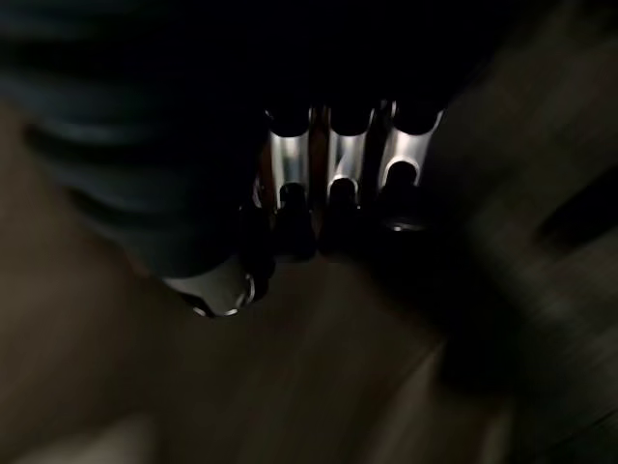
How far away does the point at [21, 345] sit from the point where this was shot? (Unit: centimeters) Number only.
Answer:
13.0
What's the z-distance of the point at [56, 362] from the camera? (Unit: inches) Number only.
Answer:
5.2
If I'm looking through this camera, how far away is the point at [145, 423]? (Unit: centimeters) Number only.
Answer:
12.8
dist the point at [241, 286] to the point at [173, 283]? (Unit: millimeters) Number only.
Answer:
23
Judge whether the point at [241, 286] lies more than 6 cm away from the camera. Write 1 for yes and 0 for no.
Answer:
1
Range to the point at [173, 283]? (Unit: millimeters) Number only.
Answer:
91
